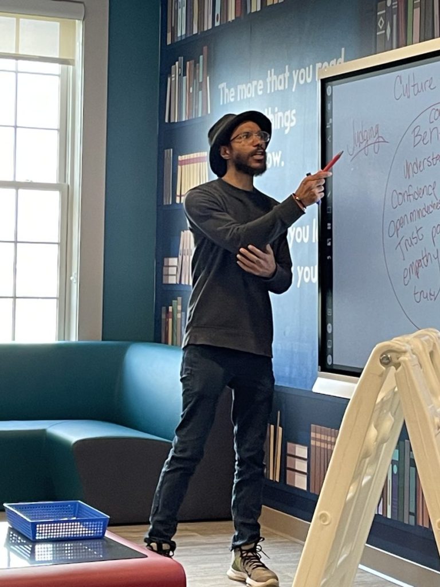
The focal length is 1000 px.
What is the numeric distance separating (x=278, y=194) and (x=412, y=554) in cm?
188

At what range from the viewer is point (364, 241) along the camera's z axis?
158 inches

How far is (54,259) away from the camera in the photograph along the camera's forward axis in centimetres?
624

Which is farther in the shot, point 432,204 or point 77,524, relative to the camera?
point 432,204

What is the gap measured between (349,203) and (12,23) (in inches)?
118

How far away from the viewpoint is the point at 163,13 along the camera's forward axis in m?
6.31

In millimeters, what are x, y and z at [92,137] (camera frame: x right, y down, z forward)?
(-784, -961, 6180)

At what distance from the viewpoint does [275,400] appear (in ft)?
16.4

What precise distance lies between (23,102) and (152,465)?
2.48 metres

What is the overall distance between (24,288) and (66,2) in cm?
177

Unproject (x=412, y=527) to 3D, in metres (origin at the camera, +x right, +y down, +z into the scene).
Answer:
(0.77, 0.94, 4.02)

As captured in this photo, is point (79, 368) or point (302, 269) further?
point (79, 368)

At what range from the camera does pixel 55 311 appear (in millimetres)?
6230

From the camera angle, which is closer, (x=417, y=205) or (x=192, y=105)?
(x=417, y=205)

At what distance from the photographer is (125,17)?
628 cm

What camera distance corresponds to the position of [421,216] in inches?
148

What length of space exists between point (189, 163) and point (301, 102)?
127 cm

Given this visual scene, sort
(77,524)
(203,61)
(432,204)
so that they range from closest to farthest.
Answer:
(77,524)
(432,204)
(203,61)

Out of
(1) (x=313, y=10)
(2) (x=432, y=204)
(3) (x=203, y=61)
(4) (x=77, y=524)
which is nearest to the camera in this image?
(4) (x=77, y=524)

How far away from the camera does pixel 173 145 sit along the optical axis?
6152 mm

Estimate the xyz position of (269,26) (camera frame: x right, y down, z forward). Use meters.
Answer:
(0.25, -1.35, 5.09)

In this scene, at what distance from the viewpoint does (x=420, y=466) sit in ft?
6.53

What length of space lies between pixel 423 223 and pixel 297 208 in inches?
18.7
